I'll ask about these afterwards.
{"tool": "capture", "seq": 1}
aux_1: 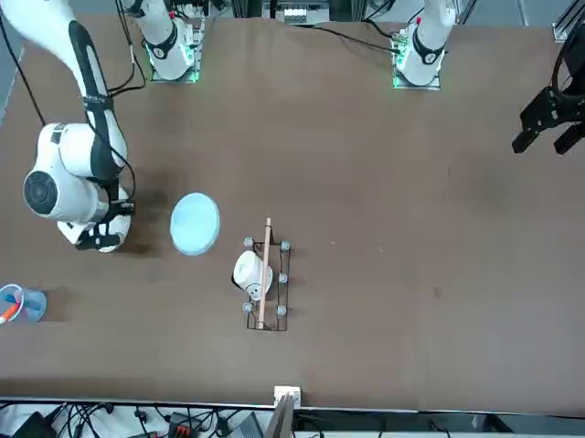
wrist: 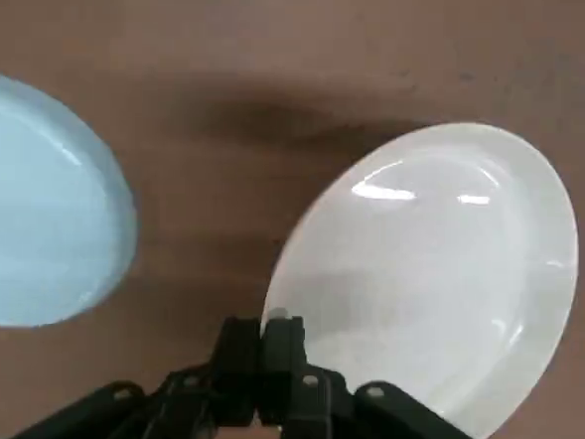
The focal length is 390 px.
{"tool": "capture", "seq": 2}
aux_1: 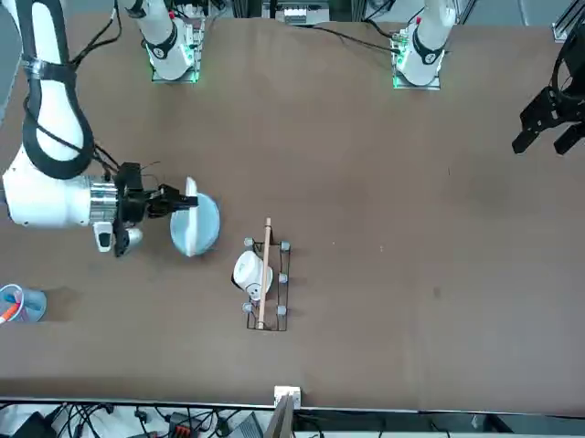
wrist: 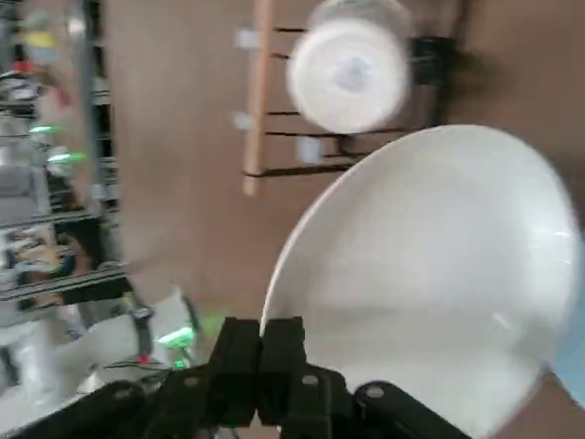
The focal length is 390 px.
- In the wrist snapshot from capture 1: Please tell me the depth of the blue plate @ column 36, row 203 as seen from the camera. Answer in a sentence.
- The depth is 23.0 cm.
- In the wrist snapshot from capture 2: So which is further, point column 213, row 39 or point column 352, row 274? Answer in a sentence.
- That would be point column 213, row 39.
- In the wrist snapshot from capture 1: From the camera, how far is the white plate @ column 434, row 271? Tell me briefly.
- 19.0 cm.
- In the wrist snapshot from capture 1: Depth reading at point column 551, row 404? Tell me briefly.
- Depth: 34.1 cm.
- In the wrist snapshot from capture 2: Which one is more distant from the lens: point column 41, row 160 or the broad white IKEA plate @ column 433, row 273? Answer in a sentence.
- That would be point column 41, row 160.
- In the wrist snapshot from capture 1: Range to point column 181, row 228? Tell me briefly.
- Roughly 26.4 cm.
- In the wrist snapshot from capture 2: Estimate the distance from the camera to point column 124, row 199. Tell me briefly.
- 145.8 cm, roughly.
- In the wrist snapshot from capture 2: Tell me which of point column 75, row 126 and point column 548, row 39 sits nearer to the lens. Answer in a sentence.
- Point column 548, row 39 is closer to the camera.
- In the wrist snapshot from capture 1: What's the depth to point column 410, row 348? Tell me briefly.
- Somewhere near 19.7 cm.
